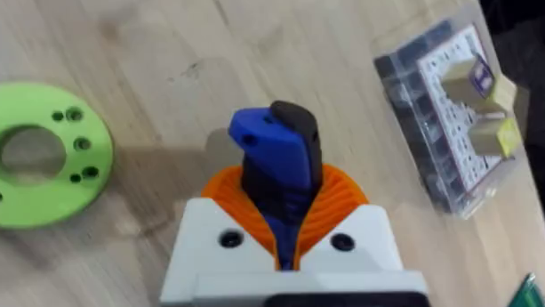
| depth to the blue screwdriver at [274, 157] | 170 mm |
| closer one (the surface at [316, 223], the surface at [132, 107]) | The surface at [316, 223] |
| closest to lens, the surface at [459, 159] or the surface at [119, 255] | The surface at [119, 255] |
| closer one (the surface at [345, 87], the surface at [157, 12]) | The surface at [157, 12] |
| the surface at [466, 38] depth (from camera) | 336 mm |
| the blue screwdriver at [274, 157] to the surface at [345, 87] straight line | 174 mm |
